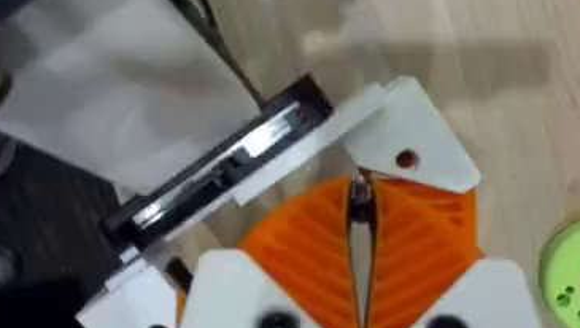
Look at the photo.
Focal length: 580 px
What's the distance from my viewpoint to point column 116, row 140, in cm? Close to 18 centimeters.
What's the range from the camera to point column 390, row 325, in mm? About 137 millimeters.
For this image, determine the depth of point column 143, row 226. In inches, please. Its depth is about 9 inches.
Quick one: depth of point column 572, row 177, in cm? Roughly 39 centimeters.
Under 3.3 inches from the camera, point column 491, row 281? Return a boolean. false
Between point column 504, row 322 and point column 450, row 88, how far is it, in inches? 11 inches
